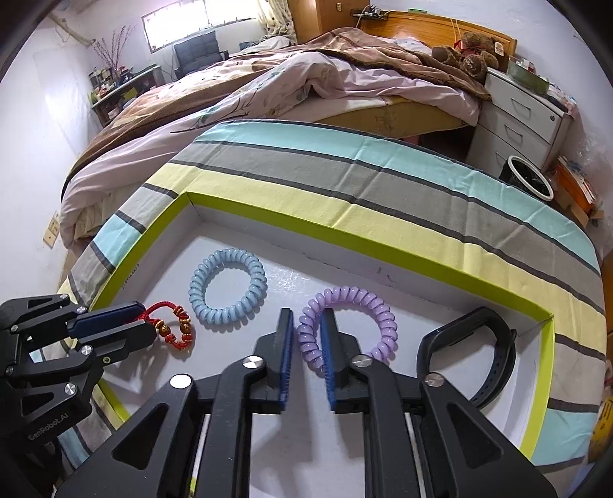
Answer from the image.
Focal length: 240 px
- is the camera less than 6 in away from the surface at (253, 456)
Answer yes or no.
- yes
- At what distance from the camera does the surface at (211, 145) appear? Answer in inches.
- Looks like 10.8 in.
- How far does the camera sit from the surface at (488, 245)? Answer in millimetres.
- About 144 mm.
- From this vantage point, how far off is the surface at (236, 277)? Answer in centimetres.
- Close to 15.3 cm.
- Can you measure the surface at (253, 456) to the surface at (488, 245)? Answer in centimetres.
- Somewhere around 21.4 cm.
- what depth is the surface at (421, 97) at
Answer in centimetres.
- 61.4 cm or so.
